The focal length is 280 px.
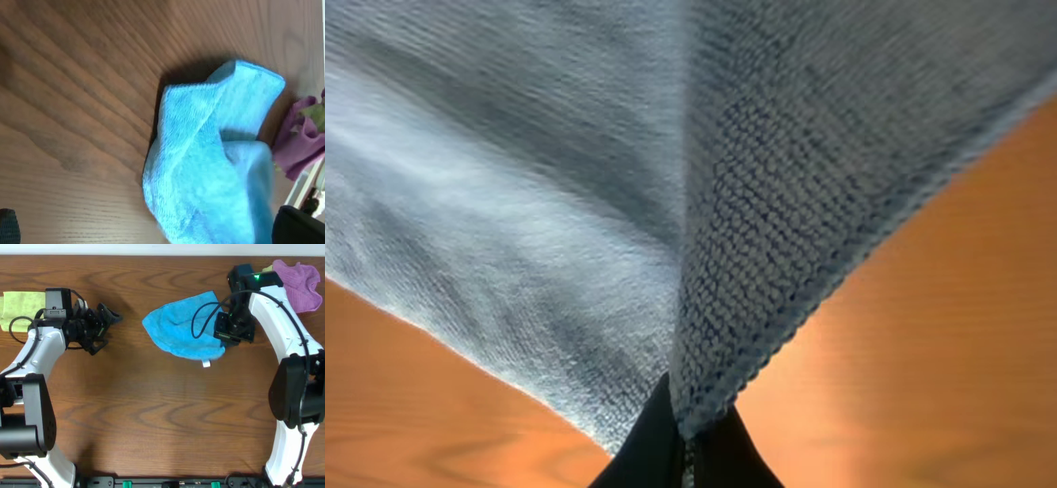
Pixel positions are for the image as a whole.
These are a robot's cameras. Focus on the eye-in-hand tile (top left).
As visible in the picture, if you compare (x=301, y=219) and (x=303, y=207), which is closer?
(x=301, y=219)

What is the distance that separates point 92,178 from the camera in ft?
0.65

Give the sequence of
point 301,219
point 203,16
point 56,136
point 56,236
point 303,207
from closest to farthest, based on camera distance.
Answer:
1. point 301,219
2. point 56,136
3. point 56,236
4. point 203,16
5. point 303,207

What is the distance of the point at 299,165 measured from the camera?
1.715ft

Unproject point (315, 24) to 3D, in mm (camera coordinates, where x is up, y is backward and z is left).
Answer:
(157, -464, -245)

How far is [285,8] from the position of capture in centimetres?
35.2

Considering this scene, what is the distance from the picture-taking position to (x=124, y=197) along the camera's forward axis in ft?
0.78

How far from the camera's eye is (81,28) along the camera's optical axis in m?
0.15

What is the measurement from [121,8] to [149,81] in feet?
0.19

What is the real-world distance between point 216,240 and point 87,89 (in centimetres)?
22.2

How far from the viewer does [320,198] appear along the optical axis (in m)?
1.28

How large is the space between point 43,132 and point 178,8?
0.424 ft

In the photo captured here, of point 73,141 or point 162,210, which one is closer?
point 73,141

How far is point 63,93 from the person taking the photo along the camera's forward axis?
0.15 m

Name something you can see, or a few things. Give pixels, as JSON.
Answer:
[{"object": "cloth", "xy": [207, 173]}]

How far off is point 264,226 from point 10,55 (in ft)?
1.12

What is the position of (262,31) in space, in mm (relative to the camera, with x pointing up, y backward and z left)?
(104, -326, -113)

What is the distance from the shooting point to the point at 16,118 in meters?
0.14
